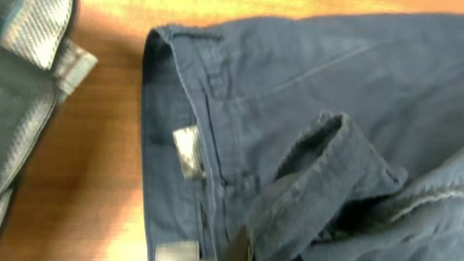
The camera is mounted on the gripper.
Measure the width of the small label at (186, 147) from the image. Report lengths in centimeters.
1.8 cm

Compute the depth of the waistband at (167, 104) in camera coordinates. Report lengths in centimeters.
Approximately 24.0 cm.

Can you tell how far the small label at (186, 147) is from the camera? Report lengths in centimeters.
The small label at (186, 147) sits about 23.6 cm away.

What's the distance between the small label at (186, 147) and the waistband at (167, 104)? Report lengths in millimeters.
roughly 38 mm

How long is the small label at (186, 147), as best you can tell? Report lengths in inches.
1.6 in or so.

